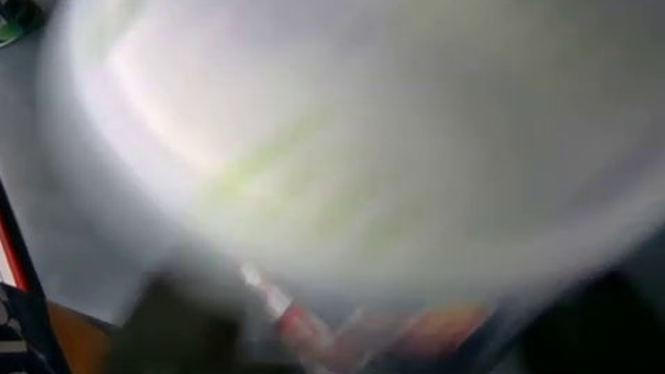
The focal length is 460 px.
As seen in the photo, which lies farther from the camera: point (41,117) or point (84,207)?
Answer: Point (41,117), it's more distant.
As seen in the photo, which lies farther from the camera: point (35,348) or point (86,253)?
Answer: Point (86,253), it's more distant.
As seen in the photo, which lies farther from the camera: point (57,344) or point (54,256)?
Answer: Point (54,256), it's more distant.
